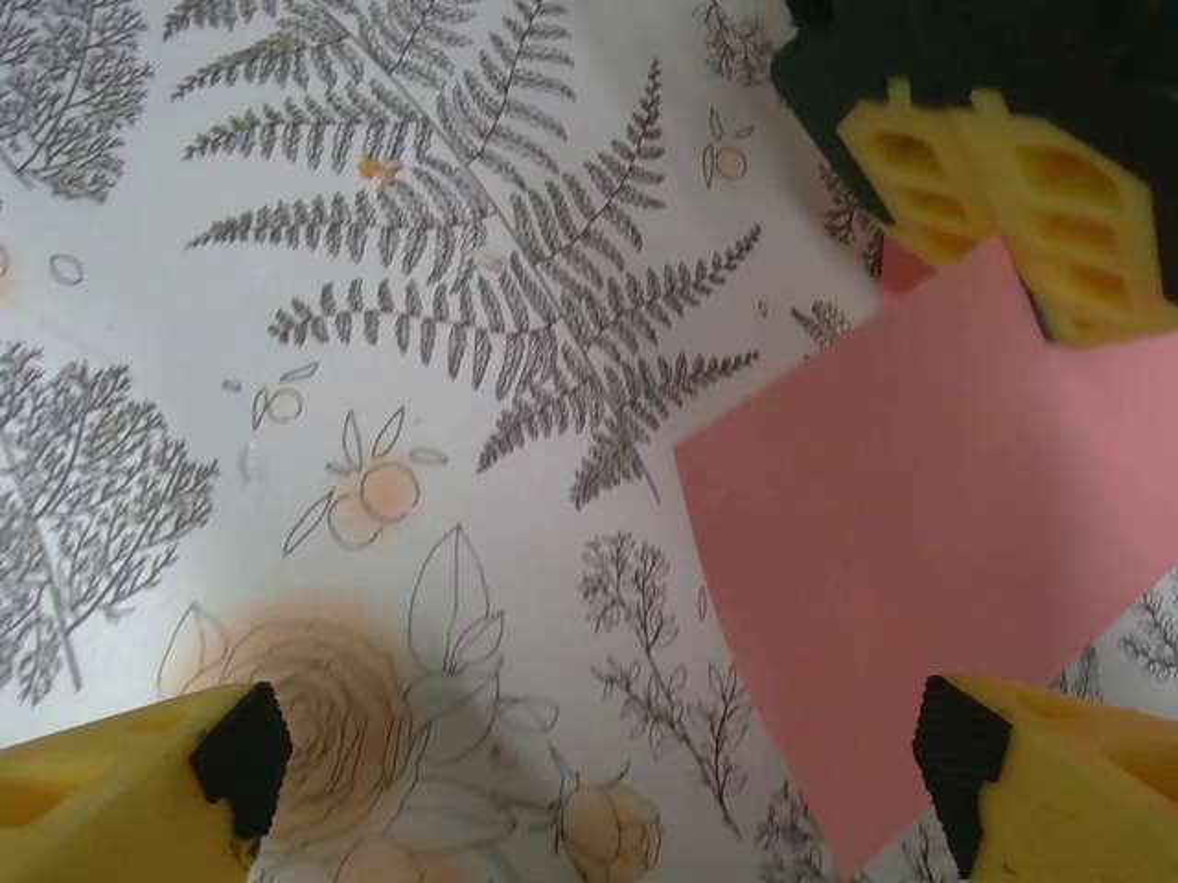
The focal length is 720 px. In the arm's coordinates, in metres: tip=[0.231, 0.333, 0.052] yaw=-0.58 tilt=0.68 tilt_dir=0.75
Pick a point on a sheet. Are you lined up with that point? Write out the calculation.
Sheet: pixel (381, 286)
Where the gripper would land, going straight down: (560, 682)
Gap right in the image ≈ -0.035 m
Gap up in the image ≈ 0.073 m
Image right, in the arm's axes = (cos(yaw), sin(yaw)) = (cos(-0.58), sin(-0.58)) = (0.836, -0.548)
Image up, in the arm's axes = (-sin(yaw), cos(yaw)) = (0.548, 0.836)
Move = gap right · image right + gap up · image up = -0.035 · (0.836, -0.548) + 0.073 · (0.548, 0.836) = (0.011, 0.080) m
New position = tip + move = (0.231, 0.333) + (0.011, 0.080) = (0.242, 0.413) m
Length of the move = √(0.011² + 0.080²) = 0.081 m
Lined up (within 0.02 m)? 0.081 ≥ 0.02, so no
